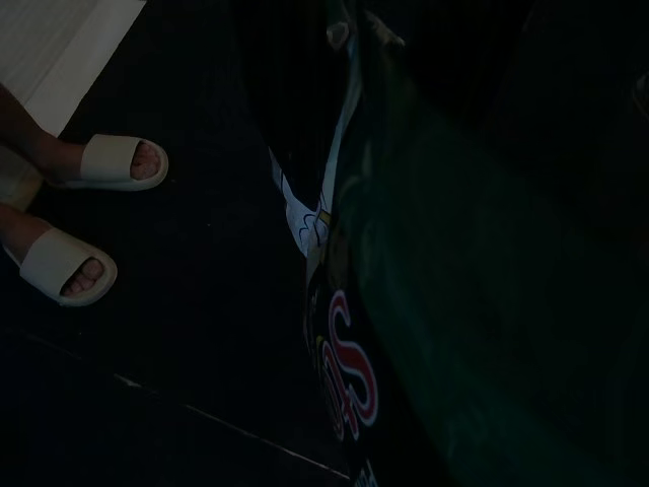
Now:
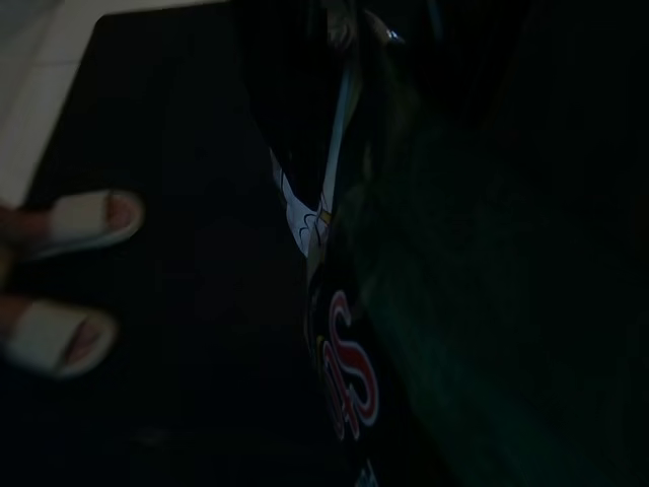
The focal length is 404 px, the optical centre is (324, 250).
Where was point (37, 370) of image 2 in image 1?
[41, 291]
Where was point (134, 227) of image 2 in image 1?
[156, 180]
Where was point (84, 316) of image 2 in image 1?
[94, 251]
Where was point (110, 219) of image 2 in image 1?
[135, 167]
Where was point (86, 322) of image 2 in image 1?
[94, 258]
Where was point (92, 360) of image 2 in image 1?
[91, 295]
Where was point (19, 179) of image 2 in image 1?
[65, 108]
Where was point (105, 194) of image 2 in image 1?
[137, 141]
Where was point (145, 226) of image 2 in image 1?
[167, 180]
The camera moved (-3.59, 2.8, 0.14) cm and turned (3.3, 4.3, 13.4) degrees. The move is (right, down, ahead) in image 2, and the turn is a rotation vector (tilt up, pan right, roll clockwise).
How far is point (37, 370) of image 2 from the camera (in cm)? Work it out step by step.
Match in image 1: (41, 291)
Lens distortion: small
With the camera's turn undone = (41, 291) rotated by (-3.3, -4.3, -13.4) degrees = (11, 391)
Disparity in x = 11 - 37 = -26 px
Pixels from centre = 11 - 324 = -313 px
Depth = (focal length * move right - pixels from centre * move ahead) / disparity = (404 * (-3.59) - (-313) * 0.14) / (-26) = (-1450.36 - (-43.82)) / (-26) = -1406.54 / (-26) = 54.1 cm
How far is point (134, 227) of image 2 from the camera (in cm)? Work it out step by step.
Match in image 1: (156, 180)
Lens distortion: small
With the camera's turn undone = (156, 180) rotated by (-3.3, -4.3, -13.4) degrees = (111, 247)
Disparity in x = 111 - 134 = -23 px
Pixels from centre = 111 - 324 = -213 px
Depth = (focal length * move right - pixels from centre * move ahead) / disparity = (404 * (-3.59) - (-213) * 0.14) / (-23) = (-1450.36 - (-29.82)) / (-23) = -1420.54 / (-23) = 61.8 cm
